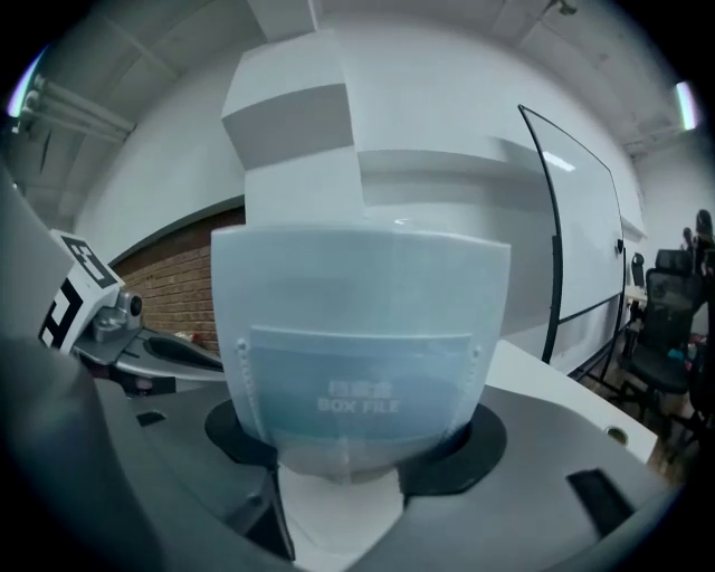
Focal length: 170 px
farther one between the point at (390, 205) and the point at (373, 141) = the point at (390, 205)
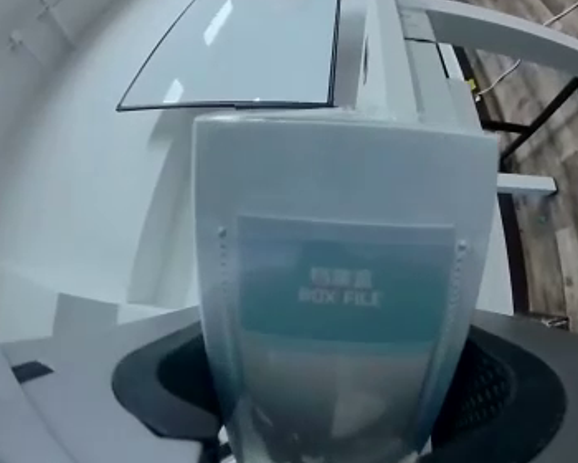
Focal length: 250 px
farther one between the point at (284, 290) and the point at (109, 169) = the point at (109, 169)
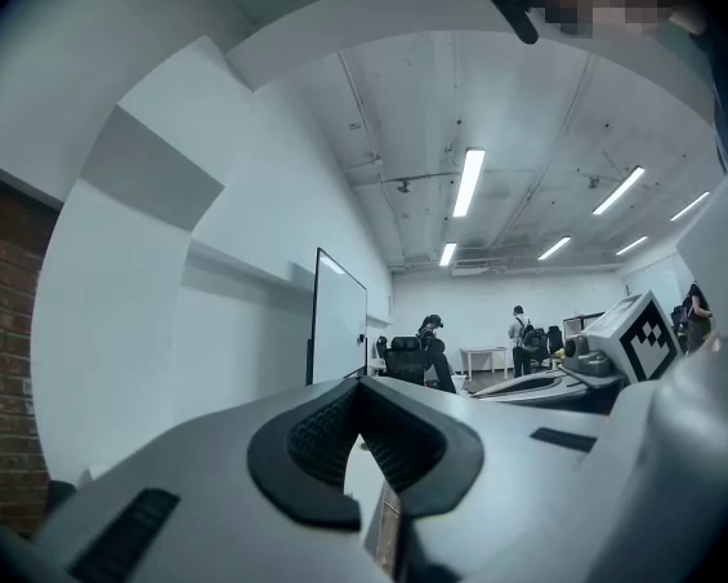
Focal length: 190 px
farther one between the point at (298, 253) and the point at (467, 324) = the point at (467, 324)
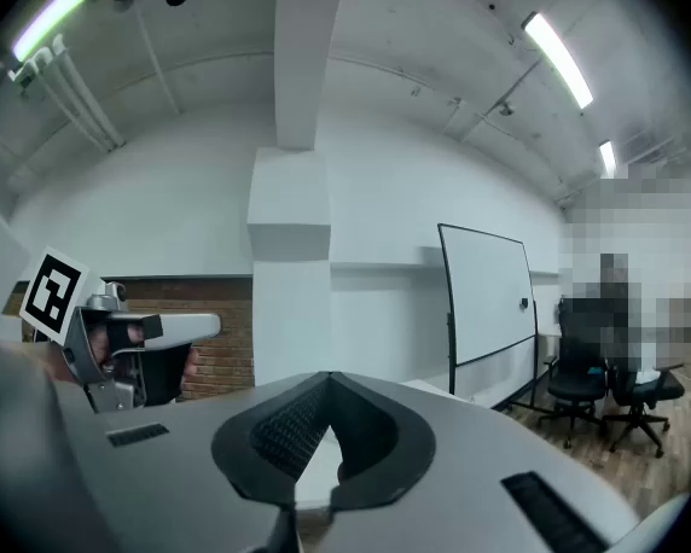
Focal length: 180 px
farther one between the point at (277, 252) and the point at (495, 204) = the point at (495, 204)
